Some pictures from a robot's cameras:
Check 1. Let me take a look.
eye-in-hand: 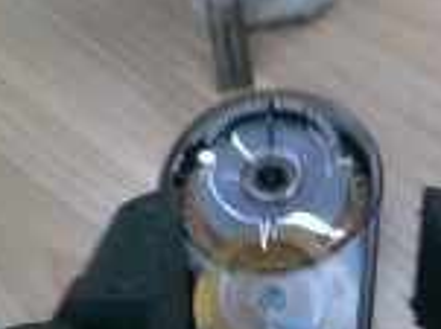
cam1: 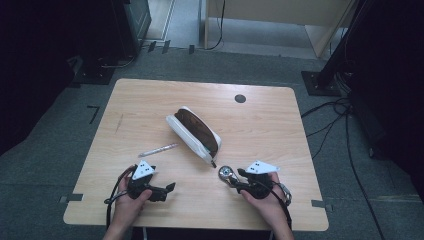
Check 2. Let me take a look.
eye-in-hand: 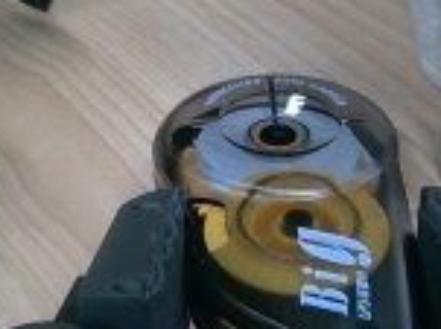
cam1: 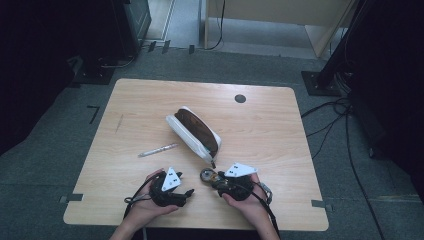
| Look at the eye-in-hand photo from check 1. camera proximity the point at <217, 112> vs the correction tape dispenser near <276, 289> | correction tape dispenser near <276, 289> |
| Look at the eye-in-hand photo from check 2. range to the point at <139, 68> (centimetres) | 17.6 |
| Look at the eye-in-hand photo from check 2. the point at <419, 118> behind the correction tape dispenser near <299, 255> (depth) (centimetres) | 6.3 |
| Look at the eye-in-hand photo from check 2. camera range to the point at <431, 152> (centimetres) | 14.5 |
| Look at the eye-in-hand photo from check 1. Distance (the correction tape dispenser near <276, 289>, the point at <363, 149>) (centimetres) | 3.5 |
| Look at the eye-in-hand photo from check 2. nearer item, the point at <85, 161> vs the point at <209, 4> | point at <85, 161> |
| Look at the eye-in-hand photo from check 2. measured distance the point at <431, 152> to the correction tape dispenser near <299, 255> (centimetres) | 6.9 |
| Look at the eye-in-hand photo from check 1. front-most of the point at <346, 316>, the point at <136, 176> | point at <346, 316> |
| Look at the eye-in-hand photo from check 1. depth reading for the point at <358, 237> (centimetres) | 10.9 |
